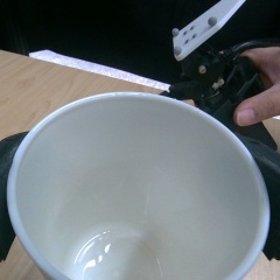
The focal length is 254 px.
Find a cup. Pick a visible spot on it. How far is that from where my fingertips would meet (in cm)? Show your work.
Where the fingertips would meet: pixel (125, 156), depth: about 11.4 cm
Cup: pixel (137, 188), depth: about 11.3 cm
Ahead = object depth - fingertip depth = 11.3 - 11.4 = -0.1 cm
Right of the fingertips: about 0.5 cm
Down from the fingertips: about 1.4 cm
Total distance = sqrt(ahead^2 + right^2 + down^2) = sqrt((-0.1)^2 + 0.5^2 + 1.4^2) = 1.5 cm
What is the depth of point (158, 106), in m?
0.088
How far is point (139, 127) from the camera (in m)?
0.094
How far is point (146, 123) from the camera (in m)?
0.093
